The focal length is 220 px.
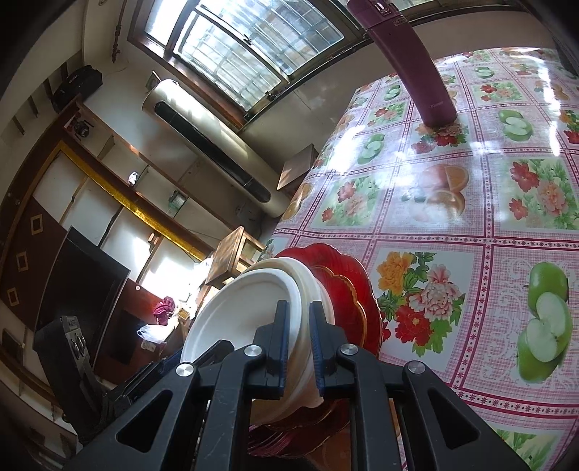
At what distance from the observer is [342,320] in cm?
14.1

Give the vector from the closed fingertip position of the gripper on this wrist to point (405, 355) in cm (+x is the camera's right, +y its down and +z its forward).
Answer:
(8.3, 4.4, 1.1)

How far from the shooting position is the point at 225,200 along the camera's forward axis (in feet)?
6.806

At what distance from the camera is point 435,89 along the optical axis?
20.1 cm

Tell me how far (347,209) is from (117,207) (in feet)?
6.583

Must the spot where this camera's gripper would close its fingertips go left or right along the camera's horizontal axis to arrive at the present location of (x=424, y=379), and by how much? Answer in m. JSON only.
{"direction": "right", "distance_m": 0.044}

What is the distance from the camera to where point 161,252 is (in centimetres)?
172.9

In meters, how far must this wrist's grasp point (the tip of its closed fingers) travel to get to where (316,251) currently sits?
0.087

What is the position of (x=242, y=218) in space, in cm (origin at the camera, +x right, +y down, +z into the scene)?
(-52.2, -30.6, 218.2)

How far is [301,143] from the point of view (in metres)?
1.718

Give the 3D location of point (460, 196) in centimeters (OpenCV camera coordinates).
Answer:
(16.7, -5.4, 17.5)

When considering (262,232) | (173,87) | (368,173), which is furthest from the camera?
(262,232)

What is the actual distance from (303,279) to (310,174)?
303mm

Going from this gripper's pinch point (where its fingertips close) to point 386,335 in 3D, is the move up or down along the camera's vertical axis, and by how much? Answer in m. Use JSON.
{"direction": "down", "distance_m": 0.034}

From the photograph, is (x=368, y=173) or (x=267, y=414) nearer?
(x=267, y=414)

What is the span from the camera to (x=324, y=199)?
33.7 cm

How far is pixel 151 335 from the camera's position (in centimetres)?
145.0

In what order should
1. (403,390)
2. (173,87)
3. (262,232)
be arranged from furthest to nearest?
(262,232)
(173,87)
(403,390)

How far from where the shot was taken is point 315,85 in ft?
3.851

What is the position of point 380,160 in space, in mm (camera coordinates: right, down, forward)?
(128, -132, 298)

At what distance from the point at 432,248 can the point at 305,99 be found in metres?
1.551

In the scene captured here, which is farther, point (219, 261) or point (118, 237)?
point (118, 237)

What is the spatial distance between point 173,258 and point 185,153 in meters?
0.974

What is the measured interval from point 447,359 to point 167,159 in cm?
218.1

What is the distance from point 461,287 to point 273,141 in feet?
6.491

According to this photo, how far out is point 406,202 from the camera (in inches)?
8.83
